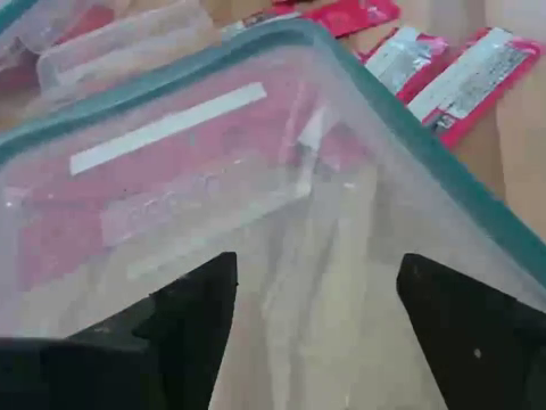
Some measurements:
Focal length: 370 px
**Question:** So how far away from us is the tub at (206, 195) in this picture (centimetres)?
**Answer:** The depth is 22.3 centimetres.

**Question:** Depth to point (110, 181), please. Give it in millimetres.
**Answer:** I'd estimate 245 millimetres.

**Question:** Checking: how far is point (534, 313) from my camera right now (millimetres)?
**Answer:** Its depth is about 66 millimetres.

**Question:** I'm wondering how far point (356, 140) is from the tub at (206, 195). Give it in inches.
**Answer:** I get 3.8 inches.

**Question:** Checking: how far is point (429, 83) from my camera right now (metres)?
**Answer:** 0.234 metres.

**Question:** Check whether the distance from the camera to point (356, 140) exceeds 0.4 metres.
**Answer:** No.

